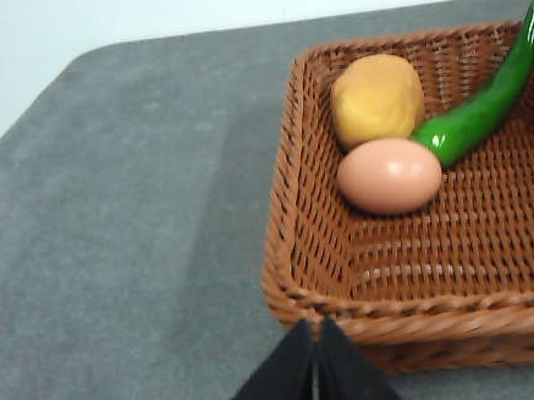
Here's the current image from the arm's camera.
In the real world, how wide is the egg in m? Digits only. 0.059
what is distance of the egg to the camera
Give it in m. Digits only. 0.304
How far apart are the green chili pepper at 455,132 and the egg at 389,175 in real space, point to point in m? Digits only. 0.070
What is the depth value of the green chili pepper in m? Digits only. 0.347
